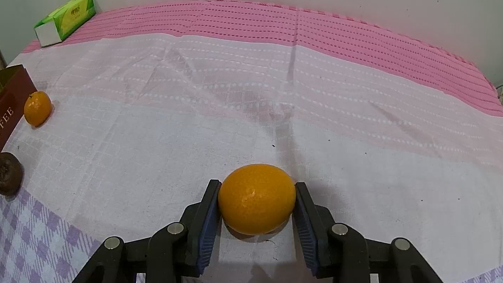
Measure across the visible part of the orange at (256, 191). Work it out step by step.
Actual size ≈ 3.6 cm
Edges: (253, 163), (261, 235)
Size in the image = √((261 − 253)² + (235 − 163)²) = 72 px
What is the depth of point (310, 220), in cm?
8.3
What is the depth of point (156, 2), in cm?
34.4
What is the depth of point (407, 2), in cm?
26.9
